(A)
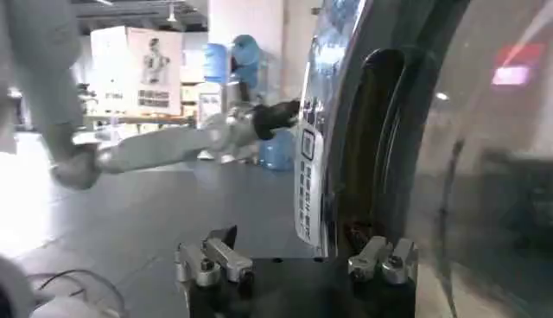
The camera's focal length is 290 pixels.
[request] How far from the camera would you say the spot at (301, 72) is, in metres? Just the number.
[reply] 1.45
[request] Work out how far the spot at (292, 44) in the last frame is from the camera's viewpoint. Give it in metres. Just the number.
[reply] 1.43
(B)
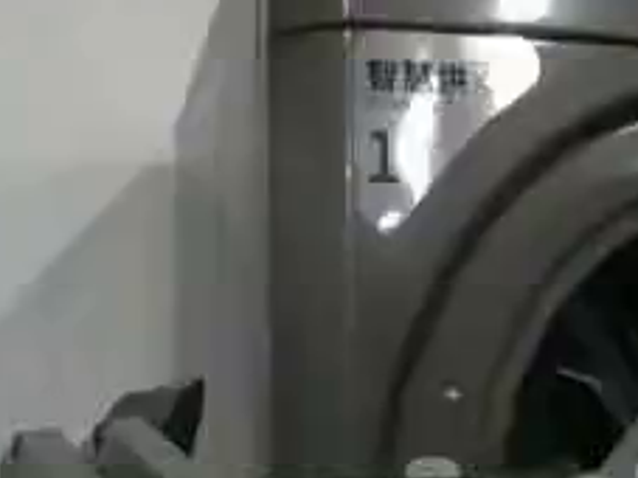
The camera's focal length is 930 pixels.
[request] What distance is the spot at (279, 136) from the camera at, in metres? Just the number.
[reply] 0.58
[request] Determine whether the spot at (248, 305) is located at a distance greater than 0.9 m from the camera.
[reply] nope
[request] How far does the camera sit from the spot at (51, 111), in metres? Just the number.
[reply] 1.31
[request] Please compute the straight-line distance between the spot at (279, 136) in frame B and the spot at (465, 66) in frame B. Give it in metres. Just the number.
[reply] 0.13
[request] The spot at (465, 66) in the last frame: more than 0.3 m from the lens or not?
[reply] yep
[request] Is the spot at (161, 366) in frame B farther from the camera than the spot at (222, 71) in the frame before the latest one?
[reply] nope
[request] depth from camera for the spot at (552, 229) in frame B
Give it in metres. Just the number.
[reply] 0.59
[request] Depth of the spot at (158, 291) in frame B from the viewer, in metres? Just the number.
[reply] 1.30
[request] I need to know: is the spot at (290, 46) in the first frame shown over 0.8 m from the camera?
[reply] yep
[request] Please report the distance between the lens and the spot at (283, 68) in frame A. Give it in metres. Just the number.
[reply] 1.46
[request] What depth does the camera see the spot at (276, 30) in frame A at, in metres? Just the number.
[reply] 1.42
